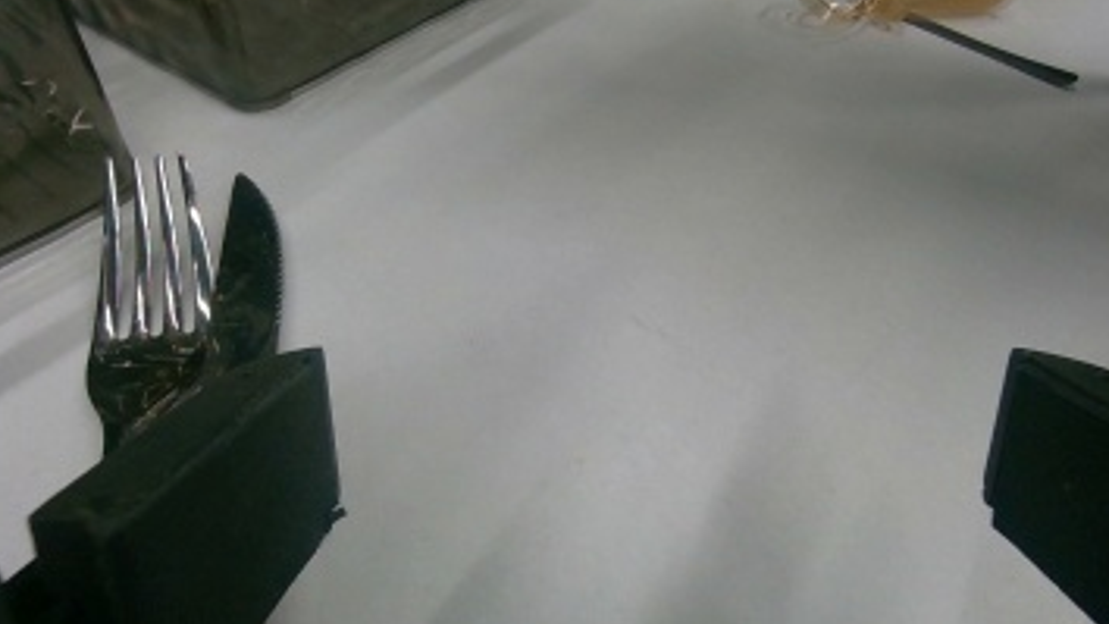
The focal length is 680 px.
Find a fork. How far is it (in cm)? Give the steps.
Position in the image: (142, 362)
Opposite edges: (99, 301), (208, 312)
Span in pixels = sqrt((208 - 99)**2 + (312 - 301)**2) = 110 px
Actual span ~ 2.4 cm
Depth = focal length * actual span / span in pixels = 680 * 2.4 / 110 = 14.8 cm
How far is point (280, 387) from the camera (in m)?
0.07
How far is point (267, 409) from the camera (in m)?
0.07
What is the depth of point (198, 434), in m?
0.07
